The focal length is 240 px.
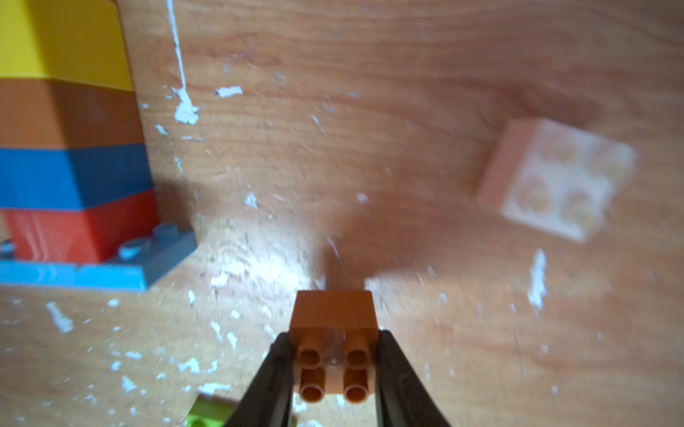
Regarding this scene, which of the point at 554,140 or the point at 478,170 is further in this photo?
the point at 478,170

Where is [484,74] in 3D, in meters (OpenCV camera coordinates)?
(0.057, -0.047, 0.090)

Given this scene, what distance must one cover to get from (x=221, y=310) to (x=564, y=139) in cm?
16.2

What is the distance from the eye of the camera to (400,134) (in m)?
0.098

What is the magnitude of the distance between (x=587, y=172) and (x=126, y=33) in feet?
0.578

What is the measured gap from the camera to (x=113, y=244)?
9.2cm

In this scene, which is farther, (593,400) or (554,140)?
(593,400)

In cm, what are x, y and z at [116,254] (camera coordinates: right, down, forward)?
(-8.5, 1.7, 9.3)

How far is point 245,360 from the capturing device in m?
0.137

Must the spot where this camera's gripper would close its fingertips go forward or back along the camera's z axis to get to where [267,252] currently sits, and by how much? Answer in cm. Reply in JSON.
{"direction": "forward", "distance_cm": 2.2}

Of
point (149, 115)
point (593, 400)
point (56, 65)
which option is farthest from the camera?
point (593, 400)

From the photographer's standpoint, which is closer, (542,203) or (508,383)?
(542,203)

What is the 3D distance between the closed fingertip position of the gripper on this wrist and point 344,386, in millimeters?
13

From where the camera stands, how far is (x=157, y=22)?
92 mm

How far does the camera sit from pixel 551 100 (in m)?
0.092

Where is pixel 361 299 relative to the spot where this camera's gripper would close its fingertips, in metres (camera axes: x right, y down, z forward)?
(0.010, -0.016, 0.003)

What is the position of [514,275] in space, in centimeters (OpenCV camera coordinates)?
(8.5, 3.0, 11.3)

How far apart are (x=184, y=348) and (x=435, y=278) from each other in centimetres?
14.3

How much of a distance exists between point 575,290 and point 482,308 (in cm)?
4.2

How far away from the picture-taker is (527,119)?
0.094m

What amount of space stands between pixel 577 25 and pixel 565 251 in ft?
0.276

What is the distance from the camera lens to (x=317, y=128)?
0.100m

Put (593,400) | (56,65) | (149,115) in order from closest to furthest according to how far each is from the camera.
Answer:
(56,65) → (149,115) → (593,400)

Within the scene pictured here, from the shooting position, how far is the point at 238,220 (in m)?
0.113

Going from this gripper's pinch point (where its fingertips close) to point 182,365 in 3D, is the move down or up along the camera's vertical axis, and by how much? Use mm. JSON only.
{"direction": "down", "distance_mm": 36}

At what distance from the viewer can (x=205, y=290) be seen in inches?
4.93

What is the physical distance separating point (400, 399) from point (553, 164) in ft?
0.277
